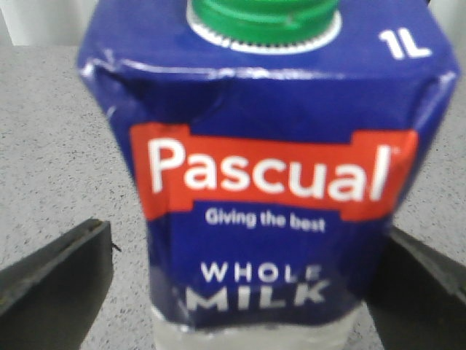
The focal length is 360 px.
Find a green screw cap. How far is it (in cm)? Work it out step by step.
Location: (266, 22)
Opposite edges: (203, 22), (330, 22)
Size in pixels = 330 − 203 = 127 px
True size ≈ 2.5 cm
Distance = focal length × true size ÷ size in pixels = 360 × 2.5 ÷ 127 = 7.1 cm
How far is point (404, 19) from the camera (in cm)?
7.6
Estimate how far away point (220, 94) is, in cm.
6.6
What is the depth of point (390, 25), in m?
0.07
